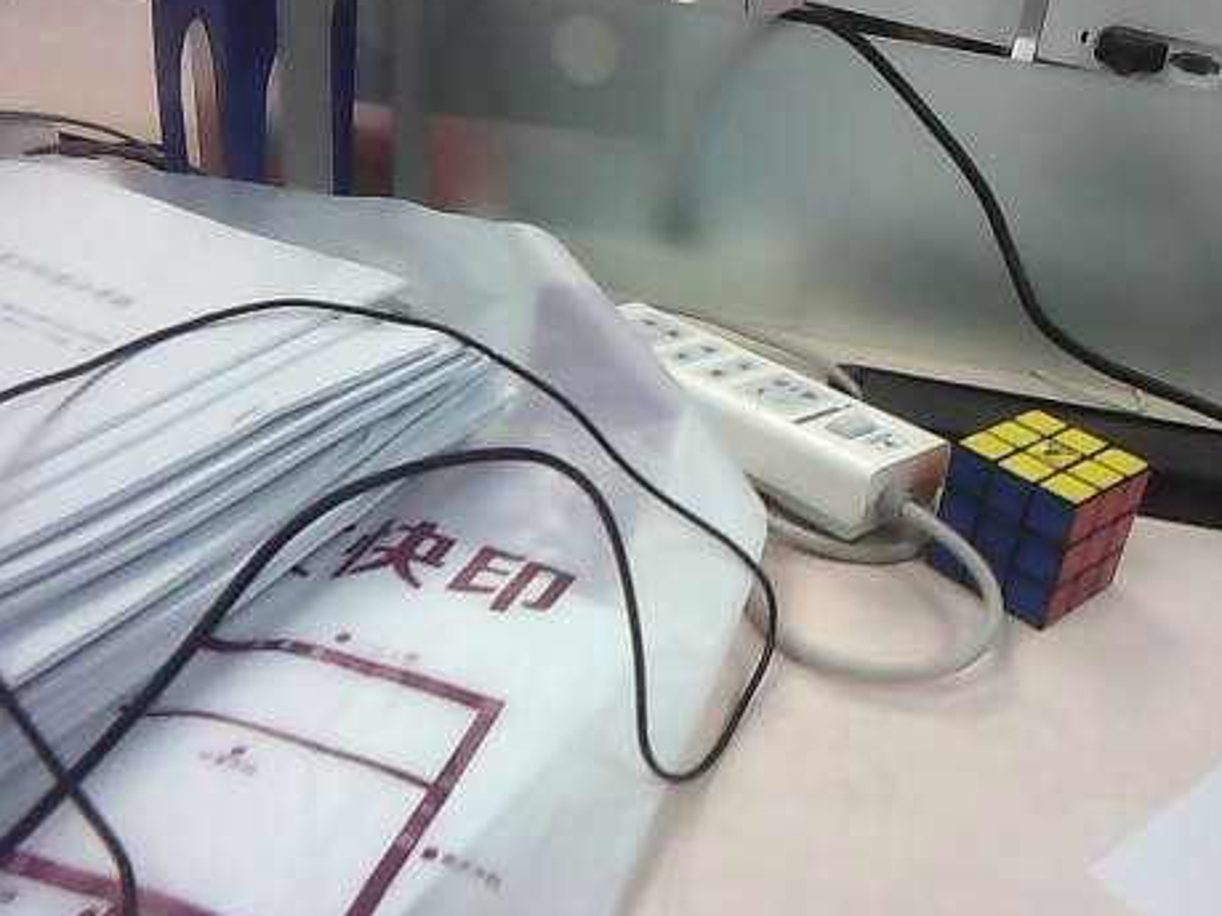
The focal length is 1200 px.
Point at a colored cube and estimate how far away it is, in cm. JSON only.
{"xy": [1039, 493], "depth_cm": 44.7}
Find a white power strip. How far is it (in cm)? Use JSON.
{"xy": [831, 456], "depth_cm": 47.5}
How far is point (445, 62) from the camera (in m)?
0.633
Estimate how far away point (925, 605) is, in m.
0.469
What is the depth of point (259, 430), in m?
0.358
